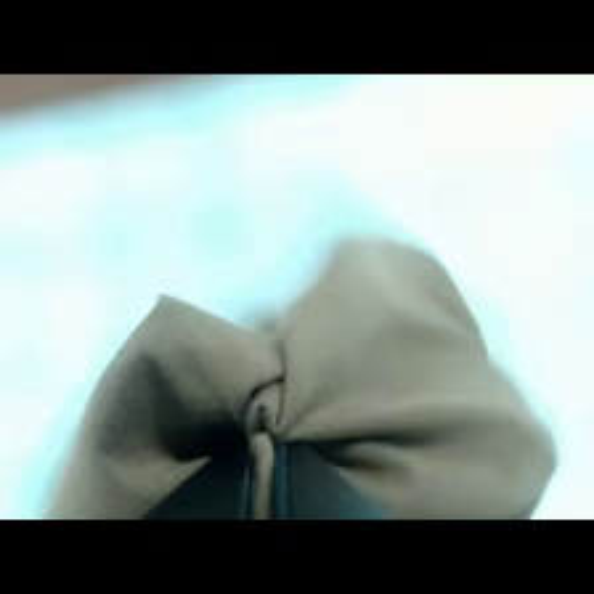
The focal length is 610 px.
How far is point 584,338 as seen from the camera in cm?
38.9

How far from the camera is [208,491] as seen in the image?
0.143 m

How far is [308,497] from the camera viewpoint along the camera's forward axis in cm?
14.4
